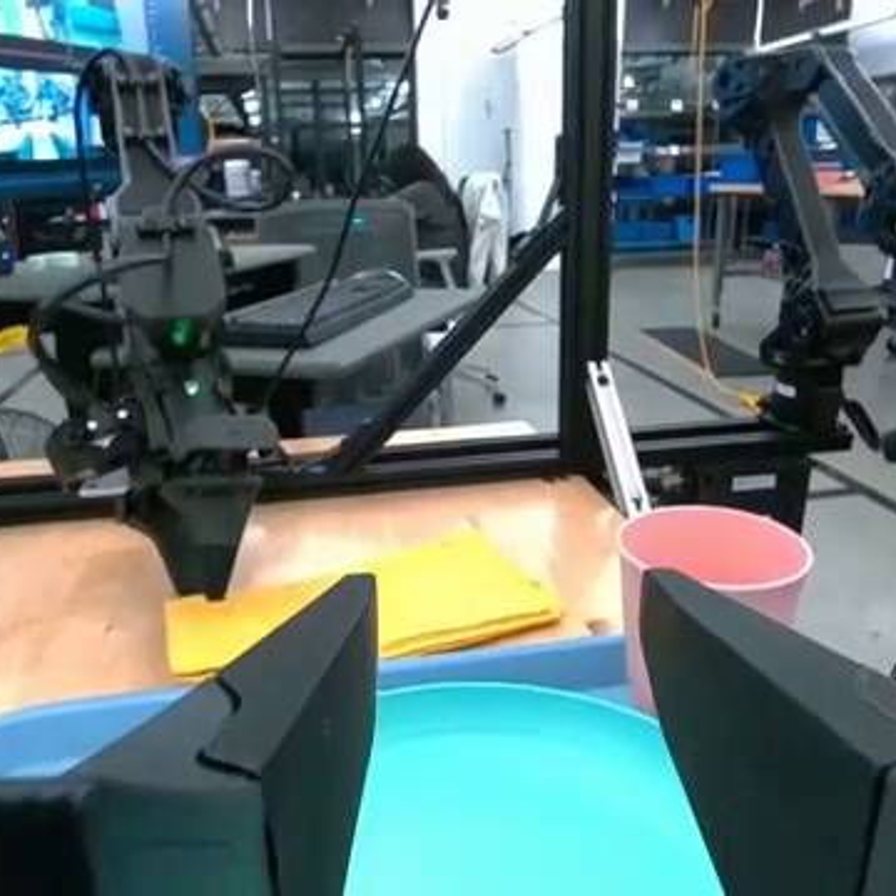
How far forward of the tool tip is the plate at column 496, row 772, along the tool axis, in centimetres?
19.7 centimetres
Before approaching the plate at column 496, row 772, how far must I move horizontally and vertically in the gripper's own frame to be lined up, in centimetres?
2.1 centimetres to the right, 20.4 centimetres down
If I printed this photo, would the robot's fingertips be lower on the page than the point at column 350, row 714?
no
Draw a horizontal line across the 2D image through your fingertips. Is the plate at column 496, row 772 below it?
yes
